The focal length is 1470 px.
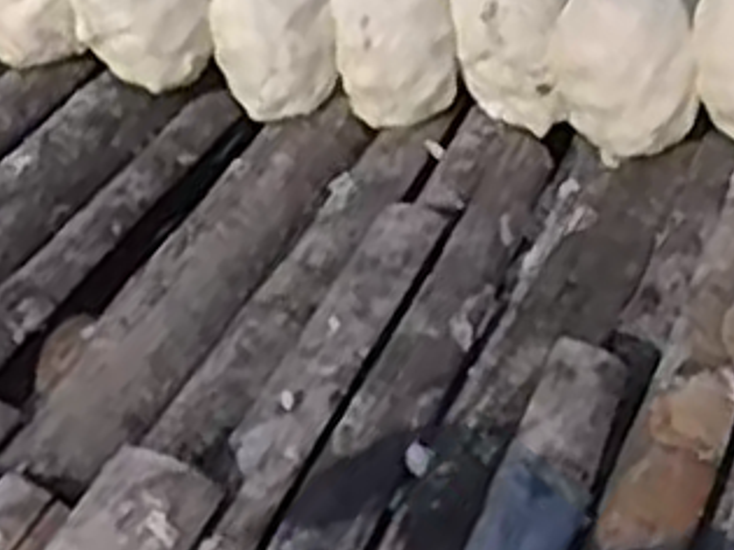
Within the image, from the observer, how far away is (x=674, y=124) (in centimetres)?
82.0

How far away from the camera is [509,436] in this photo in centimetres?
68.2

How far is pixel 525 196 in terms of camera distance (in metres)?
0.821

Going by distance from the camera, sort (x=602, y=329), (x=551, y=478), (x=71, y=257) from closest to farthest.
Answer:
1. (x=551, y=478)
2. (x=602, y=329)
3. (x=71, y=257)

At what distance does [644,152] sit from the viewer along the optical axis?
0.844 m

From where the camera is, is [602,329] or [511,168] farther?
[511,168]

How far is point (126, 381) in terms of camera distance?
745mm

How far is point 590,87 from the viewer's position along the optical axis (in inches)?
32.76

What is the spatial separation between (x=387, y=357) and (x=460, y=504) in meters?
0.100

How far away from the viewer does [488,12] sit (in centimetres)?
84.9

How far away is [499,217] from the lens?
31.20 inches

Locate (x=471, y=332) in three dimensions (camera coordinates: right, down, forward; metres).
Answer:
(0.054, 0.029, 0.753)

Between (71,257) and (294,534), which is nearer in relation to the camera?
(294,534)

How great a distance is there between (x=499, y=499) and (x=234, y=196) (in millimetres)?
277

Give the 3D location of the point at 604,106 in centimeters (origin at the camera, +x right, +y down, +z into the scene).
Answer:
(13.6, -9.7, 83.4)

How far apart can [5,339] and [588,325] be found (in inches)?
11.77

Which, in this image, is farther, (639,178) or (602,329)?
(639,178)

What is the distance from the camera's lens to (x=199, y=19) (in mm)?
883

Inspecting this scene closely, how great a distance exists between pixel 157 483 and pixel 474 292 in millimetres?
195

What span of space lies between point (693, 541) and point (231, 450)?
214 mm

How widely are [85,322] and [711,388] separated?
331mm

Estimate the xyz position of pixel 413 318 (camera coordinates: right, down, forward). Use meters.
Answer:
(0.024, 0.022, 0.741)

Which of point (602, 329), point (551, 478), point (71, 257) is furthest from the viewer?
point (71, 257)
